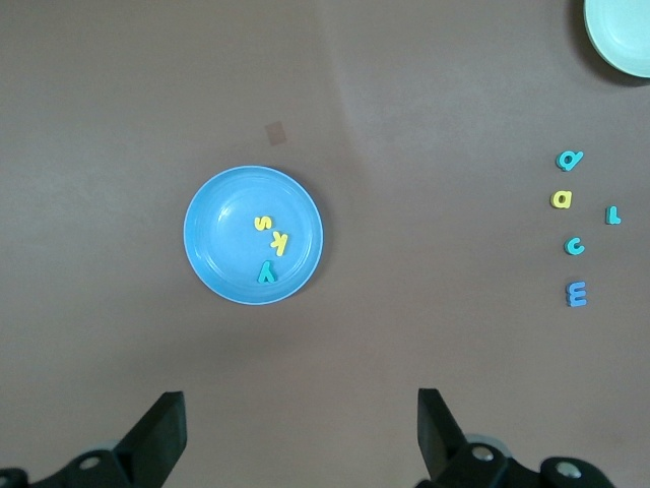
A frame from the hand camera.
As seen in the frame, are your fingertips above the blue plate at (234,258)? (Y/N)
N.
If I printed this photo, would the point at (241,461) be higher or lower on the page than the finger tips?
Lower.
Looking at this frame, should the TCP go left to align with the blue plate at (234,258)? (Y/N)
Y.
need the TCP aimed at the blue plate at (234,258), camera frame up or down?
Up.
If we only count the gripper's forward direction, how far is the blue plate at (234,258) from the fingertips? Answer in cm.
41.8 cm.
